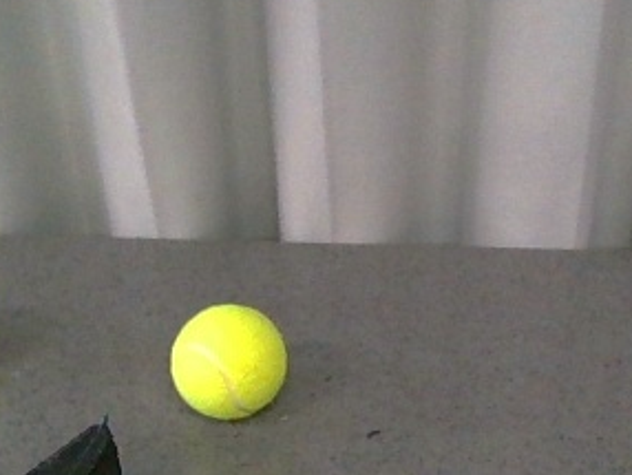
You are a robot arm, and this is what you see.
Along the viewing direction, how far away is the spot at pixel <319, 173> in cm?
Looks like 69.0 centimetres.
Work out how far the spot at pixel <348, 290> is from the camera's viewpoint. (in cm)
Around 65.5 centimetres.
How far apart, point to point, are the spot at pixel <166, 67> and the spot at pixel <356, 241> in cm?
It comes to 20.1 centimetres.
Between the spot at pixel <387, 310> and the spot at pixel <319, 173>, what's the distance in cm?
Roughly 12.8 centimetres.
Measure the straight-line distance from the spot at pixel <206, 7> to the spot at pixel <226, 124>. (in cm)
Somewhere around 9.5 centimetres.
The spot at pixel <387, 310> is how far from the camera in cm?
I'd say 62.9 centimetres.
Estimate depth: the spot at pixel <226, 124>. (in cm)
71.2 centimetres, roughly.
